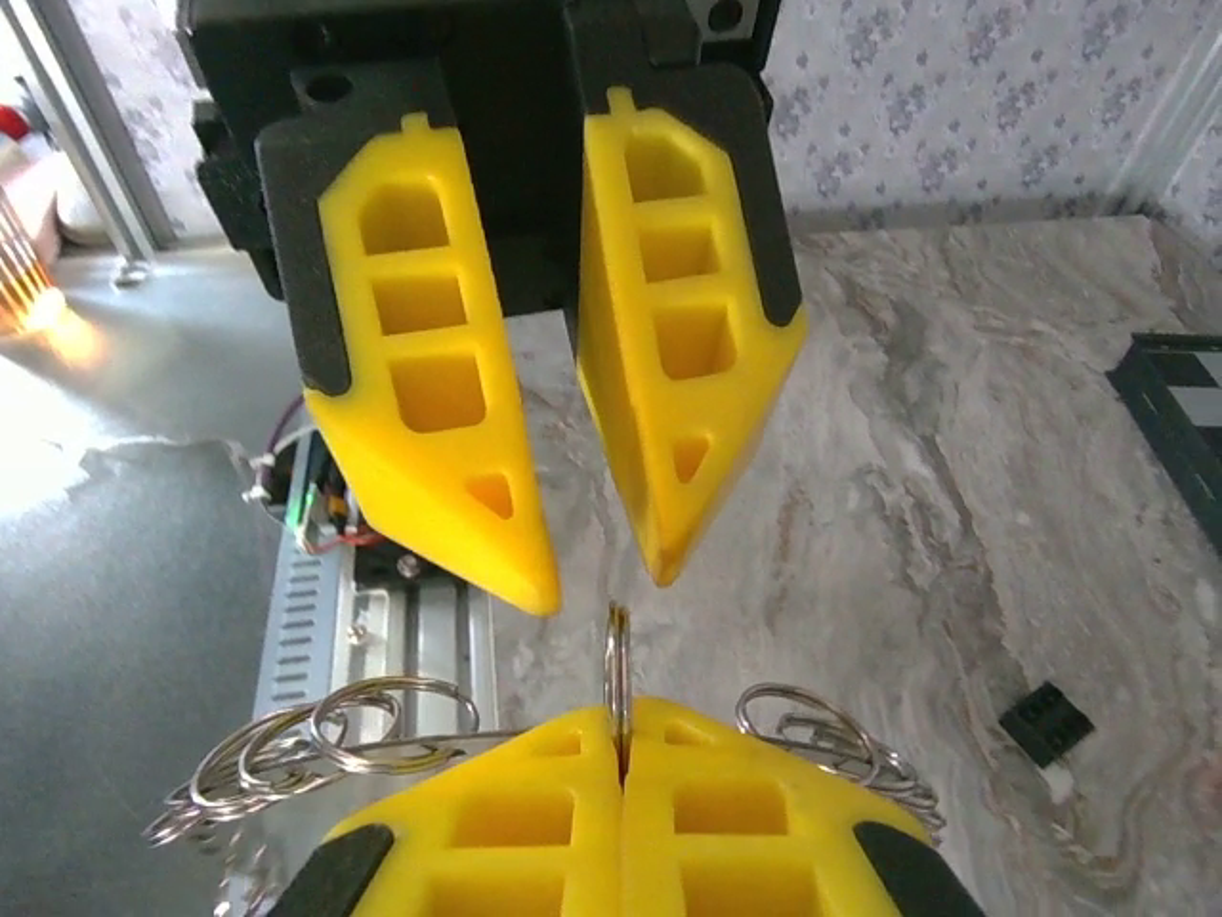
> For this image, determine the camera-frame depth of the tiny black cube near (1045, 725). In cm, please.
39.4 cm.
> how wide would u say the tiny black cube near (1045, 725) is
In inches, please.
Around 1.3 in across.
